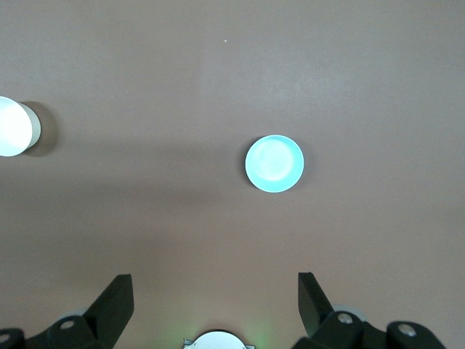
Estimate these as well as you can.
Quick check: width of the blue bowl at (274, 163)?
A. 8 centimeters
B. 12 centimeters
B
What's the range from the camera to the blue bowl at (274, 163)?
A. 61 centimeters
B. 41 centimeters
A
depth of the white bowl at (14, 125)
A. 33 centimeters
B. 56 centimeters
B
